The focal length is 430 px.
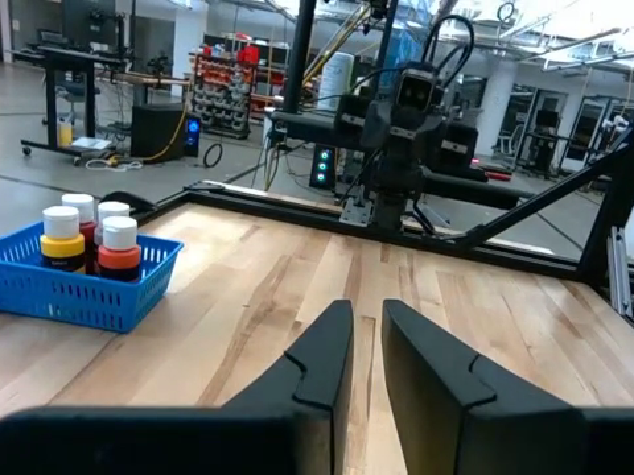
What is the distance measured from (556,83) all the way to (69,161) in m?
5.10

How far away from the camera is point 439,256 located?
2.391 ft

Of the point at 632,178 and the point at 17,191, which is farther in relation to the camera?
the point at 17,191

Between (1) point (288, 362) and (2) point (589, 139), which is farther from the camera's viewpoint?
(2) point (589, 139)

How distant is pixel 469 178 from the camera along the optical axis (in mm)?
1169

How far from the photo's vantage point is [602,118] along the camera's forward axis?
4670 millimetres

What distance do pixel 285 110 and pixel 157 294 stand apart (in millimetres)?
932

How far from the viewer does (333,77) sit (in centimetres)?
142.0

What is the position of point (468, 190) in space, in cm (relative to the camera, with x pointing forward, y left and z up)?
(115.9, -41.4, 12.8)

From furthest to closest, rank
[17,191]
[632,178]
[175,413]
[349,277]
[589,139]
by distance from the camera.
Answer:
[589,139]
[17,191]
[632,178]
[349,277]
[175,413]

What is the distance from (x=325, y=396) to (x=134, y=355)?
0.35 meters

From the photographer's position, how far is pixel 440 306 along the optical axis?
0.54 meters

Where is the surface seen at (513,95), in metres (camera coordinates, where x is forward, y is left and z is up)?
(4.837, -2.255, 1.630)

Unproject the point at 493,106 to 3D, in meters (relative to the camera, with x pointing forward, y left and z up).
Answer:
(4.838, -2.023, 1.505)

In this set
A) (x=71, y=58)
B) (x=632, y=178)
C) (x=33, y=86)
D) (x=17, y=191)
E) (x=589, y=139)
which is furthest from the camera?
(x=33, y=86)

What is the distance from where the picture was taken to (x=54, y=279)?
1.189 ft

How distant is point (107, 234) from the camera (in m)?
0.36

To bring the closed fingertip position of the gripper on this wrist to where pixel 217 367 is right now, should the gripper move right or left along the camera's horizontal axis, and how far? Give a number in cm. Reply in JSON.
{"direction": "left", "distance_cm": 9.9}

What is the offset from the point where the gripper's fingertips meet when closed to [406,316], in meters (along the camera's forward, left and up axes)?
(-0.016, -0.006, 0.003)

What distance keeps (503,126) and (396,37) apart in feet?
14.65

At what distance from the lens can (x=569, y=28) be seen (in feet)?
14.53

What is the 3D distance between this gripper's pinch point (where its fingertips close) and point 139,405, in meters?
0.27

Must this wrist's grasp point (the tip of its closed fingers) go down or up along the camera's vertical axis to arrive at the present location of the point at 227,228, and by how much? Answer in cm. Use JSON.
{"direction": "up", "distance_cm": 3.4}

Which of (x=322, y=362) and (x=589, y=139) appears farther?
(x=589, y=139)

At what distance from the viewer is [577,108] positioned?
4.66 meters

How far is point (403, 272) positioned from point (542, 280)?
0.25 meters

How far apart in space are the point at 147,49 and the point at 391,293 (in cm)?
558.8
